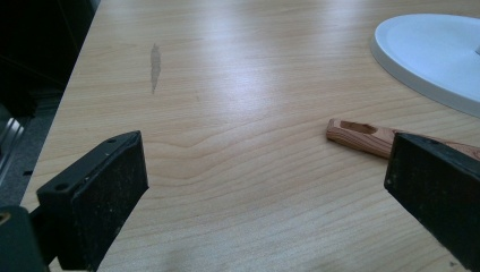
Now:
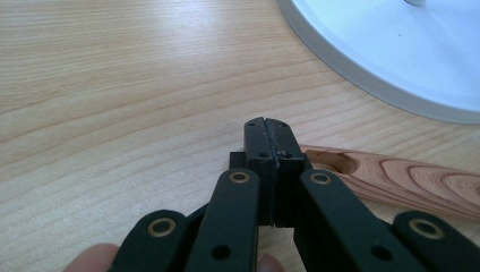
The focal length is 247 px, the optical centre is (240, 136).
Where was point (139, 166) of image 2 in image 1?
[329, 152]
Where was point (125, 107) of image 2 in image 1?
[308, 122]
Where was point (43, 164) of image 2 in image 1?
[275, 150]
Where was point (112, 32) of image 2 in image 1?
[284, 85]
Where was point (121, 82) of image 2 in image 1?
[301, 110]
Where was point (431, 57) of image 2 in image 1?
out of view
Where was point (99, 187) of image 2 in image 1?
[310, 162]
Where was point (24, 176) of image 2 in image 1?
[268, 155]
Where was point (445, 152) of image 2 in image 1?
out of view
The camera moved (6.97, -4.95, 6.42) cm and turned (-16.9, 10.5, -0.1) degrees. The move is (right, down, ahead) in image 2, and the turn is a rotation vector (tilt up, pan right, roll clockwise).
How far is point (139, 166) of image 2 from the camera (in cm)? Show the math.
In image 1: (329, 152)
Lens distortion: small
Without the rotation = (329, 152) rotated by (16.9, -10.5, 0.1) degrees = (282, 79)
Parallax in x = 282 − 139 = 143 px
Pixels from centre = 282 − 240 = 42 px
Depth = (focal length × move right − pixels from centre × move ahead) ÷ parallax = (247 × 6.97 − 42 × 6.42) ÷ 143 = (1721.59 − 269.64) ÷ 143 = 1451.95 ÷ 143 = 10.2 cm
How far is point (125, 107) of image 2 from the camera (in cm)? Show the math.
In image 1: (308, 122)
Lens distortion: small
Without the rotation = (308, 122) rotated by (16.9, -10.5, 0.1) degrees = (264, 47)
Parallax in x = 264 − 125 = 139 px
Pixels from centre = 264 − 240 = 24 px
Depth = (focal length × move right − pixels from centre × move ahead) ÷ parallax = (247 × 6.97 − 24 × 6.42) ÷ 139 = (1721.59 − 154.08) ÷ 139 = 1567.51 ÷ 139 = 11.3 cm
